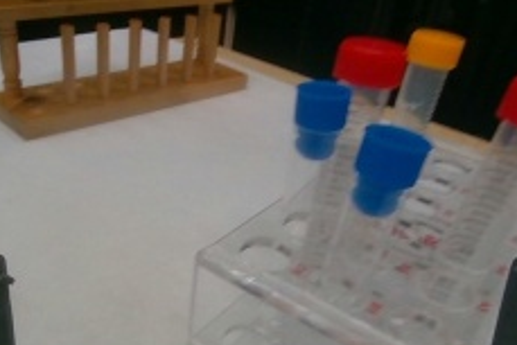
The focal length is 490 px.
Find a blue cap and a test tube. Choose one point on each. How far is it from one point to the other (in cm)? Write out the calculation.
Blue cap: pixel (396, 147), depth ≈ 11.2 cm
Test tube: pixel (371, 57), depth ≈ 14.6 cm
Gap in the image plane ≈ 3.5 cm
Depth gap = 14.6 − 11.2 = 3.4 cm
Distance = √(gap in the image plane² + depth gap²) = √(3.5² + 3.4²) = 4.9 cm
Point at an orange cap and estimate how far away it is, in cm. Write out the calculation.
Position in the image: (434, 46)
Opposite edges: (409, 42), (459, 54)
Span in pixels = √((459 − 409)² + (54 − 42)²) = 51 px
Actual span ≈ 2.1 cm
Distance = focal length × actual span / span in pixels = 490 × 2.1 / 51 = 20.2 cm
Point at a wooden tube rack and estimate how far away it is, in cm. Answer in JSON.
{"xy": [75, 102], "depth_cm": 38.9}
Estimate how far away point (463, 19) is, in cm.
141.2
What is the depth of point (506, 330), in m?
0.083
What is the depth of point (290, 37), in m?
1.510
